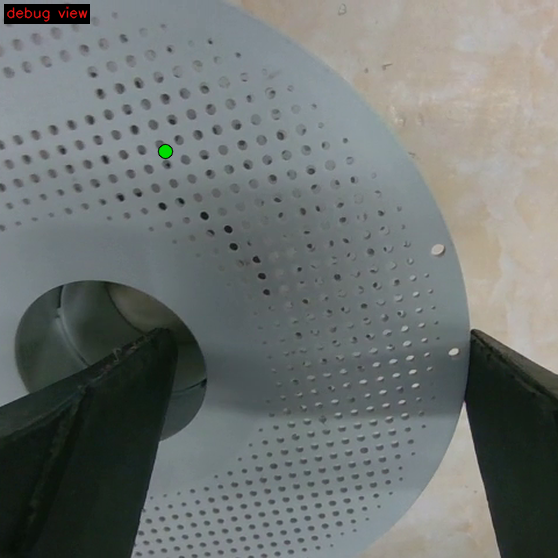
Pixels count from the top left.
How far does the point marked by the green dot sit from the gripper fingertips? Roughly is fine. Approximately 7 cm
